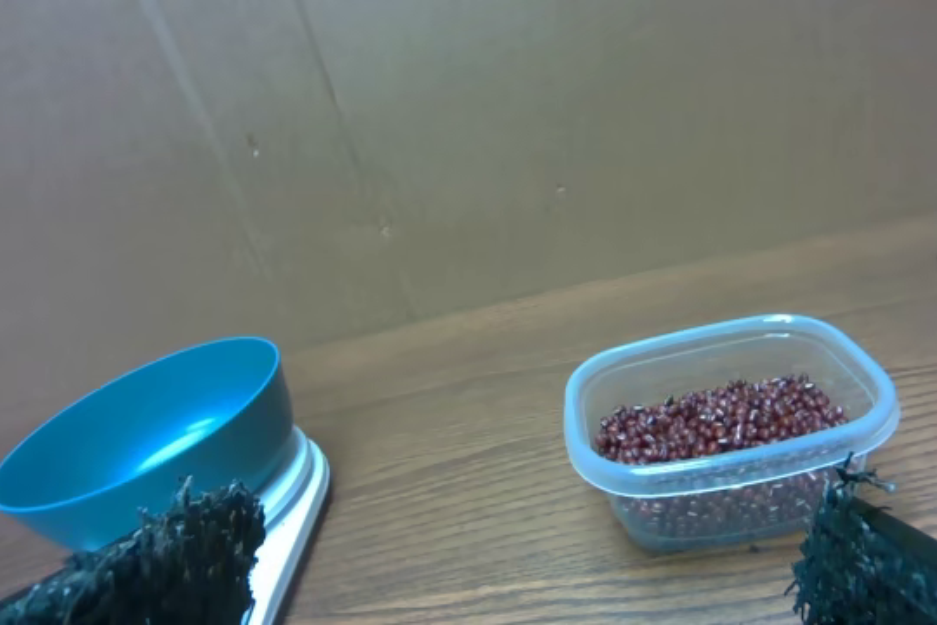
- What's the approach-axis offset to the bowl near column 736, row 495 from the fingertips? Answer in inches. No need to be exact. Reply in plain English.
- The fingertips would come level with the bowl near column 736, row 495 after a forward move of 5 inches.
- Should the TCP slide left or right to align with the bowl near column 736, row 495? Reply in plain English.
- Relative to the end effector, the bowl near column 736, row 495 falls on the right.
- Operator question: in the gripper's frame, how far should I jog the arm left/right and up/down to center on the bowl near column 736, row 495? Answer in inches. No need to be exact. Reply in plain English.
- The sideways and vertical offset from the gripper's axis to the bowl near column 736, row 495 is 4 inches right and 5 inches down.
